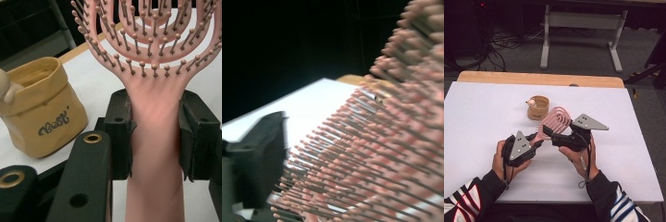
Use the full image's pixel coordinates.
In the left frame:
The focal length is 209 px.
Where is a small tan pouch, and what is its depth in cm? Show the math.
Location: (40, 113)
Opposite edges: (5, 123), (62, 64)
Apparent span = sqrt((62 - 5)^2 + (123 - 64)^2) = 82 px
Physical span ≈ 7.8 cm
Depth = focal length * physical span / apparent span = 209 * 7.8 / 82 = 19.9 cm
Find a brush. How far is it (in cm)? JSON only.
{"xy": [154, 72], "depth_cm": 9.6}
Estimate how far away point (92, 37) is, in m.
0.096
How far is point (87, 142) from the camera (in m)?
0.073
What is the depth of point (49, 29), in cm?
163.1
